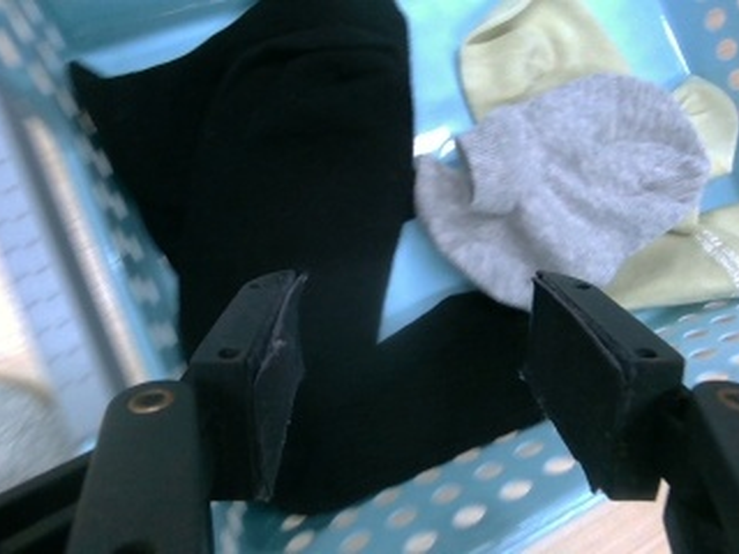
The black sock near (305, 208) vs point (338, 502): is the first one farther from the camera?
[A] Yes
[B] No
A
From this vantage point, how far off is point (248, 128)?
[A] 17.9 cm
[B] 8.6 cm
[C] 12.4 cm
A
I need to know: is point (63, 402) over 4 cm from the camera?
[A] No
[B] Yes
B
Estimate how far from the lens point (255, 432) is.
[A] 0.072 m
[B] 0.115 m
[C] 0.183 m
A
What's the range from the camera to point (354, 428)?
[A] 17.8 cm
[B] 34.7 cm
A
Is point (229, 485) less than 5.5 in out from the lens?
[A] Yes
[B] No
A
